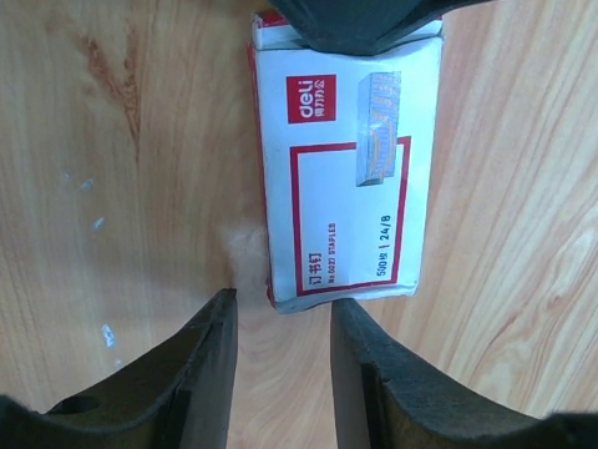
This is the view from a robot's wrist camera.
1. Not the pixel distance, the real one: how far is the surface at column 270, row 248 from the surface at column 243, row 135 (centimeters)?
3 cm
2. Not the pixel distance, the real one: how far is the surface at column 579, row 438 from the surface at column 8, row 144 (centimeters)?
12 cm
3. Not the pixel distance, the real one: how far is the surface at column 254, row 116 from the surface at column 307, row 306 (centimeters)?
5 cm
